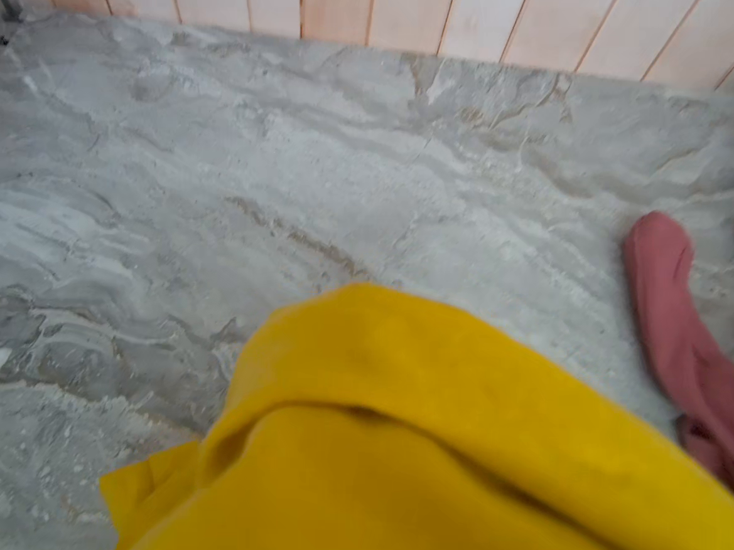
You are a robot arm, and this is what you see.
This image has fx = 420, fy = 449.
Operator: distance between the surface at (574, 63) and the surface at (353, 91)? Tell me briefly.
Robot: Around 9.3 inches, point to point.
Operator: distance between the surface at (523, 101) and the surface at (324, 122)? Tell me briefly.
Robot: Around 7.1 inches, point to point.
Operator: distance between the surface at (444, 537) and the surface at (191, 118)? Tell me briefly.
Robot: Around 12.9 inches, point to point.
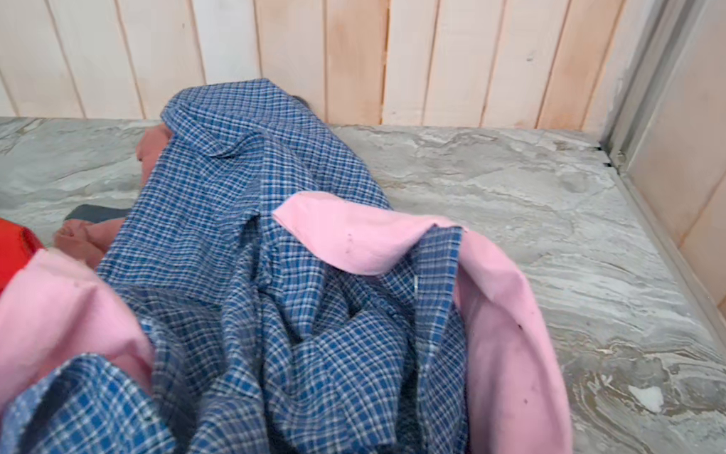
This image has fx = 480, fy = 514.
Operator: distance between the surface at (477, 432) and the surface at (92, 235)? Tell me briefly.
Robot: Around 12.7 inches, point to point.
Operator: distance between the surface at (582, 448) and the surface at (449, 293)? Tell me briefly.
Robot: Around 6.0 inches, point to point.
Operator: distance between the surface at (675, 339) and the surface at (217, 403)? Tell me briefly.
Robot: Around 12.8 inches, point to point.
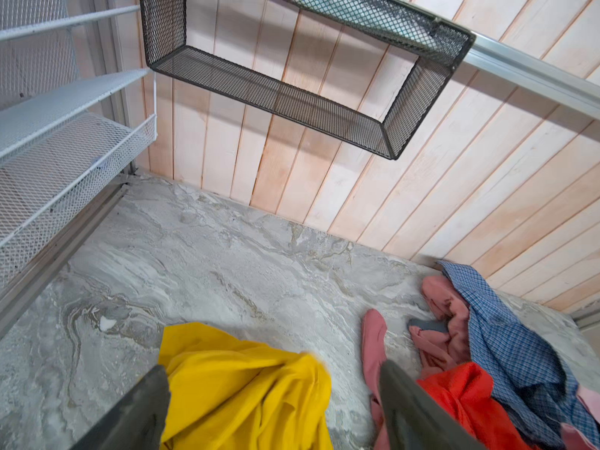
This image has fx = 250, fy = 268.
Operator: distance between the surface at (86, 387) and the surface at (386, 96)? Tell me briefly.
Robot: Around 23.0 inches, point to point.
Operator: distance between the surface at (296, 249) and the surface at (429, 290)? Tell me briefly.
Robot: Around 11.0 inches, point to point.
Operator: distance between the surface at (467, 207) and the surface at (12, 290)? Tell me briefly.
Robot: Around 31.6 inches, point to point.
